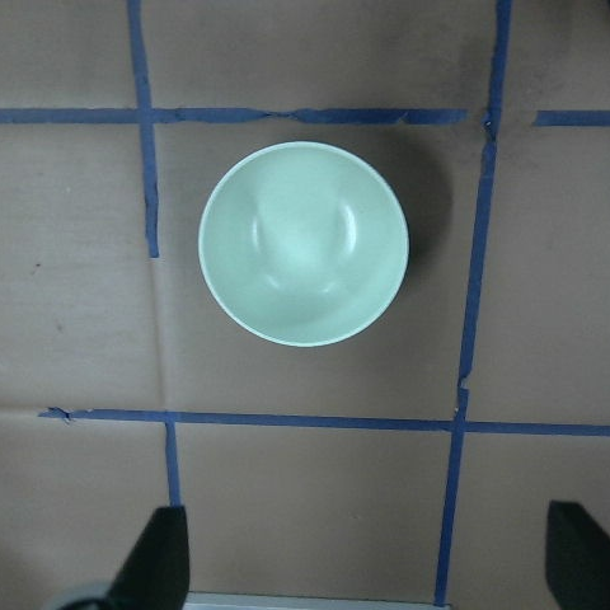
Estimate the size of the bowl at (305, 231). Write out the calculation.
Physical size ≈ 13.4 cm
Edges: (198, 244), (407, 244)
Size in the image = 407 - 198 = 209 px
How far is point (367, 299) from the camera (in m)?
0.402
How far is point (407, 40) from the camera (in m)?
0.379
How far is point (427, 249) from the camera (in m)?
0.425
